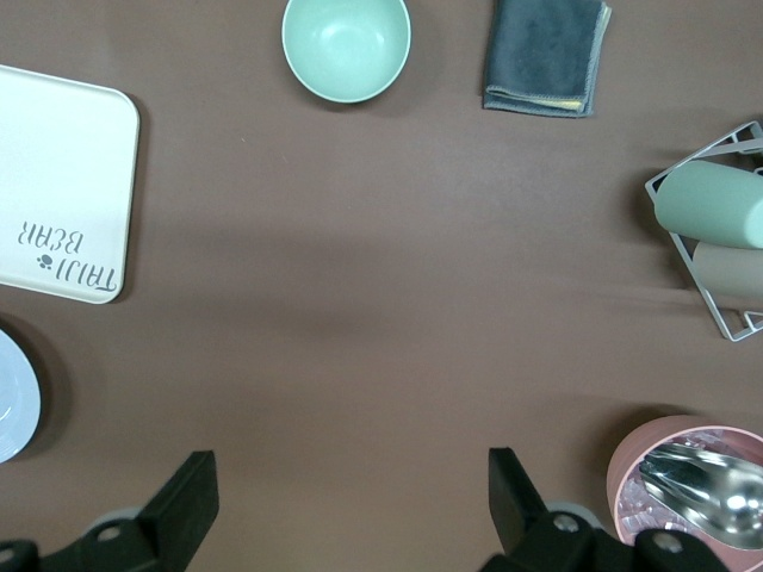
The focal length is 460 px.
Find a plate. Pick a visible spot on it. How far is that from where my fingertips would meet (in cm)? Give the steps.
Where the fingertips would meet: pixel (354, 455), depth: about 16.4 cm
Plate: pixel (69, 131), depth: about 55.6 cm
Ahead = object depth - fingertip depth = 55.6 - 16.4 = 39.2 cm
Right of the fingertips: about -37.2 cm
Down from the fingertips: about -25.0 cm
Distance = sqrt(ahead^2 + right^2 + down^2) = sqrt(39.2^2 + (-37.2)^2 + (-25.0)^2) = 59.5 cm
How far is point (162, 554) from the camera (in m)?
0.11
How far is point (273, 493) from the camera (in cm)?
63.5
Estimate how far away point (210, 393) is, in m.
0.61
